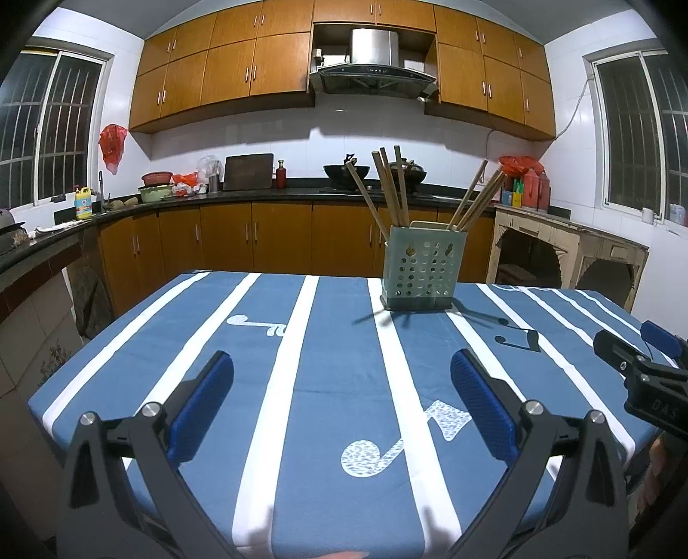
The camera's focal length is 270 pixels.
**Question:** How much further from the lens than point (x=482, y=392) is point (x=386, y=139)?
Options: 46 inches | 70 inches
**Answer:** 70 inches

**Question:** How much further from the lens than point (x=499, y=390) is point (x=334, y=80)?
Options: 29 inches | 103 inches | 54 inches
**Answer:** 54 inches

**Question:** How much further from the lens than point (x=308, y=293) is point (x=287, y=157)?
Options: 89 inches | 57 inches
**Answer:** 57 inches

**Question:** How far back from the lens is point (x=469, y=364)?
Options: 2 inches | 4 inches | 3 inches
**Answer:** 4 inches

